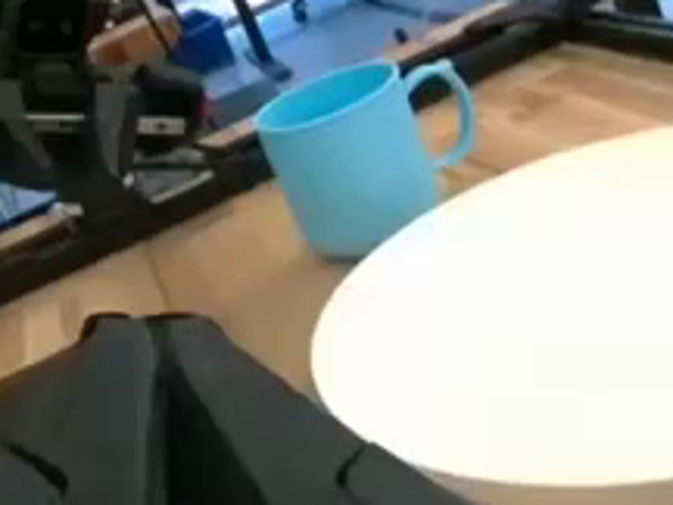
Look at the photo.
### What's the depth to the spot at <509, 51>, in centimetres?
About 80.1 cm.

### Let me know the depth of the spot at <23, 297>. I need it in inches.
The spot at <23, 297> sits about 28.6 in away.

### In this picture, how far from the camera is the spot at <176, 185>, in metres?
Close to 0.750 m.

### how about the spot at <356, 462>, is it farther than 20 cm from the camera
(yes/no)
no

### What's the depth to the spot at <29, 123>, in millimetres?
530 mm or so.

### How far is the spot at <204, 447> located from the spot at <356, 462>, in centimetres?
Straight line: 1.4 cm.

